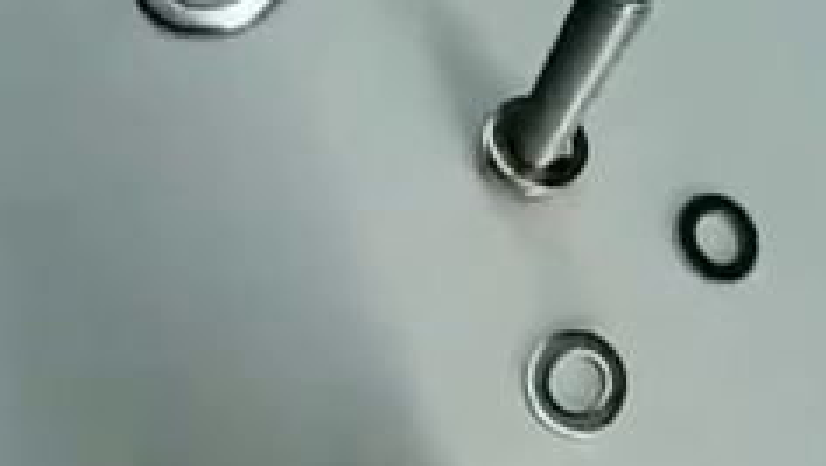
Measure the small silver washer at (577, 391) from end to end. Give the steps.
True span ≈ 1.9 cm
Edges: (577, 331), (577, 436)
Apparent span = 436 − 331 = 105 px
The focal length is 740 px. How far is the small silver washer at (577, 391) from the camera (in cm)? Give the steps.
Distance = focal length × true span ÷ apparent span = 740 × 1.9 ÷ 105 = 13.4 cm
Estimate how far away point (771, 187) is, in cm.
14.0
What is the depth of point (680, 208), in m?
0.14
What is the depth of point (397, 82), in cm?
14.2
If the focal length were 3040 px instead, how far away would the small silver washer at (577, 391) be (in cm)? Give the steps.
Distance = focal length × true span ÷ apparent span = 3040 × 1.9 ÷ 105 = 55.0 cm
